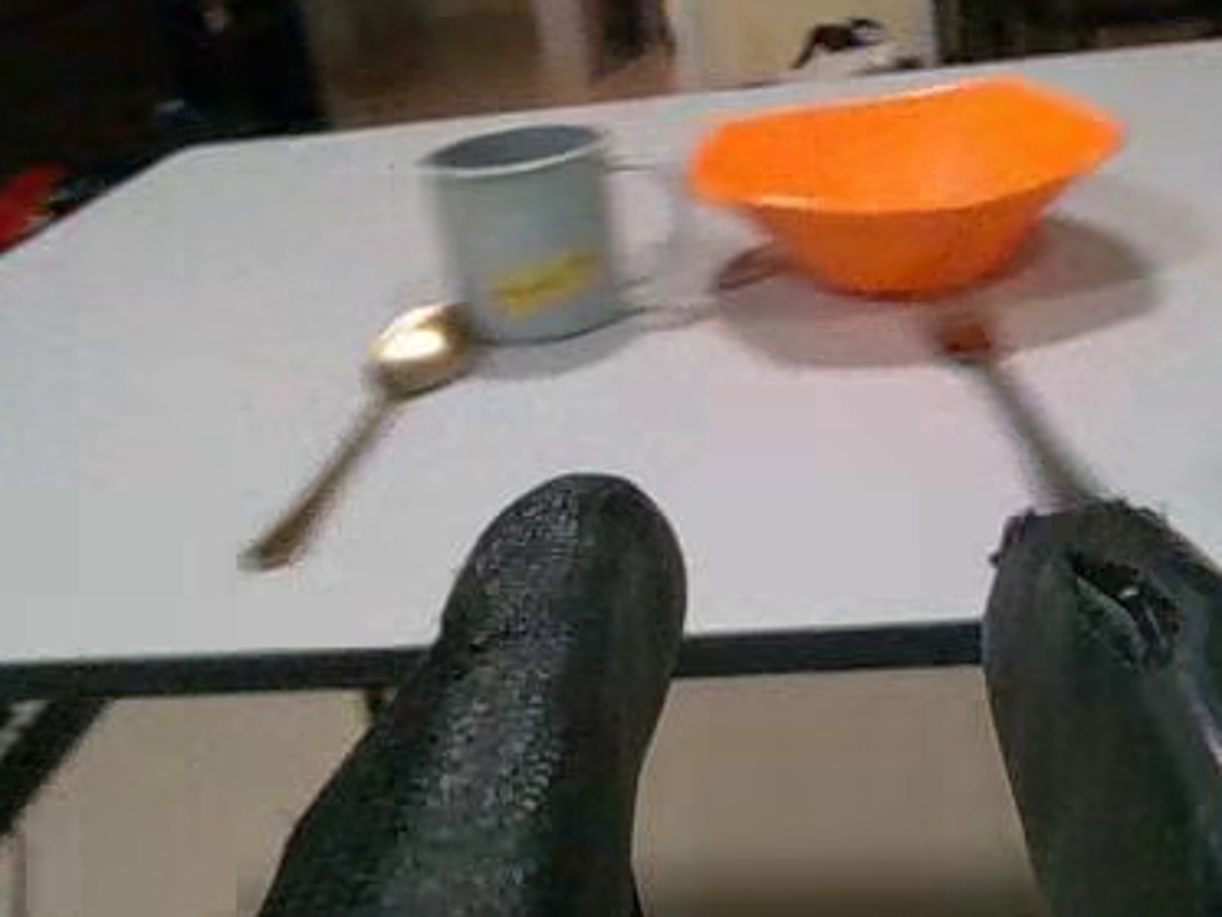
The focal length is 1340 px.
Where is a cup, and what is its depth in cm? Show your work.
Pixel: (517, 192)
Edges: (447, 255), (610, 214)
Apparent span = sqrt((610 - 447)^2 + (255 - 214)^2) = 168 px
Physical span ≈ 6.7 cm
Depth = focal length * physical span / apparent span = 1340 * 6.7 / 168 = 53.4 cm
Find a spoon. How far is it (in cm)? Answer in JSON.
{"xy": [422, 353], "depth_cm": 51.5}
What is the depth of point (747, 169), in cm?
59.5
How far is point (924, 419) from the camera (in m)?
0.448
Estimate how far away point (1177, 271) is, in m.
0.534
